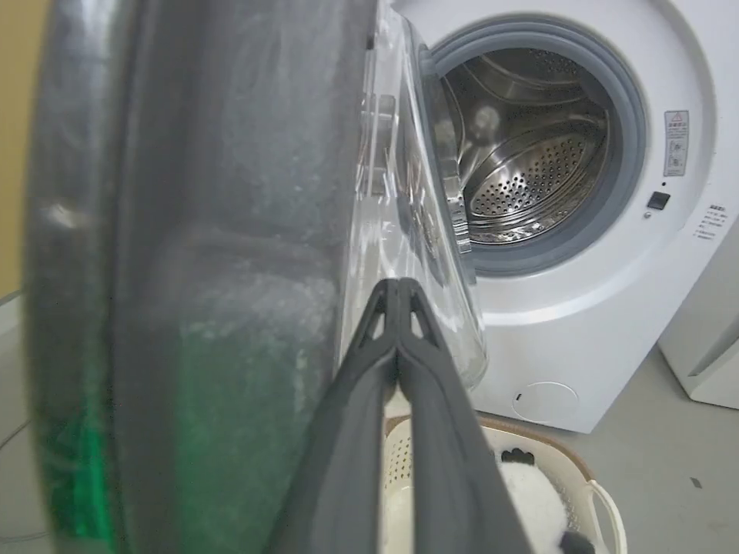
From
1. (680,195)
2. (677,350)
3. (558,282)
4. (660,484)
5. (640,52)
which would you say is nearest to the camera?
(640,52)

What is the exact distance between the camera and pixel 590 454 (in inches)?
26.67

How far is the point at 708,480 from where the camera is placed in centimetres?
64.7

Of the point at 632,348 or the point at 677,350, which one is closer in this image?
the point at 632,348

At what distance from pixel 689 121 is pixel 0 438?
3.528 feet

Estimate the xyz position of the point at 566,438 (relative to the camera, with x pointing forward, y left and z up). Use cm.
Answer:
(69.8, -37.8, -31.5)

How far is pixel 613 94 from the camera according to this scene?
1.325ft

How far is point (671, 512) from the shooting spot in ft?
1.954

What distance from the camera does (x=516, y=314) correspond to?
1.921 ft

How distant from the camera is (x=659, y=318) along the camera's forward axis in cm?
52.1

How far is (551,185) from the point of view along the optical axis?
0.811 meters

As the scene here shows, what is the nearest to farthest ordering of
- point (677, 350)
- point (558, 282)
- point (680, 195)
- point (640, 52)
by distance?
1. point (640, 52)
2. point (680, 195)
3. point (558, 282)
4. point (677, 350)

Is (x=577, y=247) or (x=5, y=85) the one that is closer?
(x=577, y=247)

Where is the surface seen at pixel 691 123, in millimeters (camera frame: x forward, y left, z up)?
(398, -381, 183)

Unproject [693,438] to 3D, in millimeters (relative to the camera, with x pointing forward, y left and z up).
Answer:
(723, -683, -344)

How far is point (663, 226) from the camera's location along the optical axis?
0.465m

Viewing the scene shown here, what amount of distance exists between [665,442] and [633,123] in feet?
2.204

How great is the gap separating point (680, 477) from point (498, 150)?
0.750 metres

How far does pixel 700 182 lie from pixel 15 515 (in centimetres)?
100.0

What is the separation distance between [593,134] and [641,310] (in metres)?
0.428

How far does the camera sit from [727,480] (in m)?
0.646

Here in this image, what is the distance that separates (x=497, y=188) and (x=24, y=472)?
98.4 centimetres

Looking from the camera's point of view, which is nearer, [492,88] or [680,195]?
[680,195]
